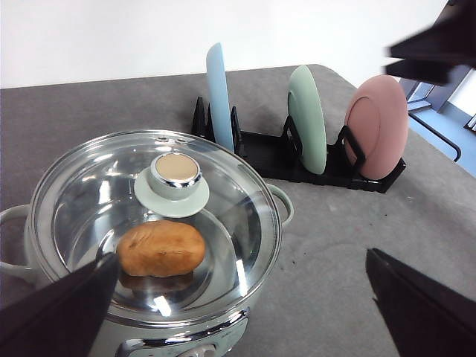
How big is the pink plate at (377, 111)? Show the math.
Real size ≈ 17.3 cm
Edges: (366, 81), (393, 169)
Apparent size = sqrt((393 - 366)^2 + (169 - 81)^2) = 92 px
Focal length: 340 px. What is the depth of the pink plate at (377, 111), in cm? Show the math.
Distance = focal length * real size / apparent size = 340 * 17.3 / 92 = 63.9 cm
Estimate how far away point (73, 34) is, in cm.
63.1
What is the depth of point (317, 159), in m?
0.591
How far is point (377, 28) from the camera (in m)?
1.205
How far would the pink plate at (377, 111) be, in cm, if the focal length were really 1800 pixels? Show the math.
Distance = focal length * real size / apparent size = 1800 * 17.3 / 92 = 338.5 cm
